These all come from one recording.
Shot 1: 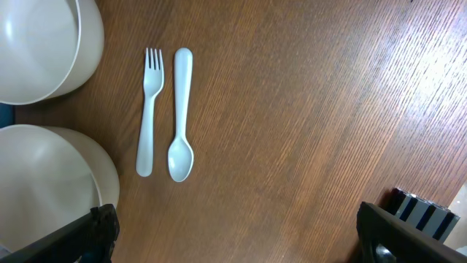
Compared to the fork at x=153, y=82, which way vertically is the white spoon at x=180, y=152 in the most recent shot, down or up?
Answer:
down
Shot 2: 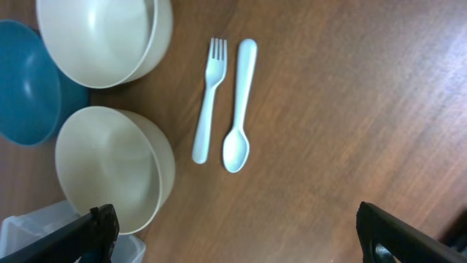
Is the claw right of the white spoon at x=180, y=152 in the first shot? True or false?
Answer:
true
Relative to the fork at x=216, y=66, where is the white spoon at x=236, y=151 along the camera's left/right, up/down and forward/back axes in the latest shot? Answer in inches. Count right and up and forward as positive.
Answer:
(1, -4, 0)
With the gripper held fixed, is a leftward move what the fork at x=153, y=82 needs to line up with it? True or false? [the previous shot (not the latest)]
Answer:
false
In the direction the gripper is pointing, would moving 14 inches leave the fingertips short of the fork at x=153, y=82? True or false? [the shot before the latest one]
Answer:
false
